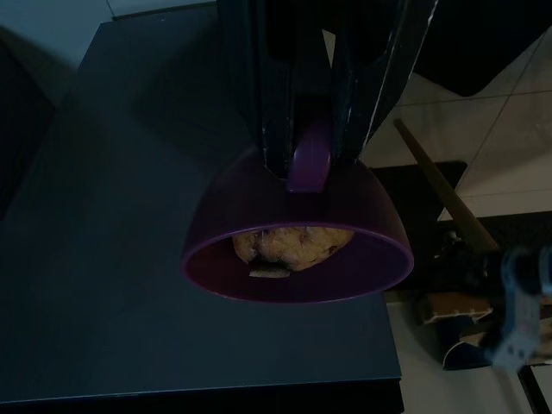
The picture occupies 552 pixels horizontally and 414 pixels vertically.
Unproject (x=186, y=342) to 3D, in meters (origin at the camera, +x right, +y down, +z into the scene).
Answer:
(-0.107, 0.152, 0.392)

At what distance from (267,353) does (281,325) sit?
0.034 metres

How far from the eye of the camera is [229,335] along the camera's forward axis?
1.289 feet

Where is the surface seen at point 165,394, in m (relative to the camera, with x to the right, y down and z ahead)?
(-0.124, 0.200, 0.367)

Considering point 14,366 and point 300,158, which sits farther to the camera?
point 14,366

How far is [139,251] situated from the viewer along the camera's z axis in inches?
18.29

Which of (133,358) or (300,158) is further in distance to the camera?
(133,358)

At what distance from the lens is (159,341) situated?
397 mm

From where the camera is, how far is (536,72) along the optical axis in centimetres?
103.0

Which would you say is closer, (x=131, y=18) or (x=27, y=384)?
(x=27, y=384)

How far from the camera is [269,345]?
0.382 metres

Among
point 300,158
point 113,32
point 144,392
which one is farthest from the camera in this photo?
point 113,32

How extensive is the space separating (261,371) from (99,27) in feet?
2.995

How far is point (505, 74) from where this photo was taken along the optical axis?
1.019 meters

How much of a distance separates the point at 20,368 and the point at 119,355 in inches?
4.79

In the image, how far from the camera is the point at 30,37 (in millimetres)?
863

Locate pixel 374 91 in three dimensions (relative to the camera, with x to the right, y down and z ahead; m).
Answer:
(0.020, -0.025, 0.071)

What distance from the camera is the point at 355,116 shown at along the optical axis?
0.244ft

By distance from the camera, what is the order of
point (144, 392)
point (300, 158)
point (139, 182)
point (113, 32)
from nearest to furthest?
1. point (300, 158)
2. point (144, 392)
3. point (139, 182)
4. point (113, 32)

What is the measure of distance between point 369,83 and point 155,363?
1.326 ft

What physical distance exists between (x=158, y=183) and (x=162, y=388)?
0.295 metres

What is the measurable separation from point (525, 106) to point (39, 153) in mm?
1382

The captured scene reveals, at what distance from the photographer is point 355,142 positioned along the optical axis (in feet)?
0.263
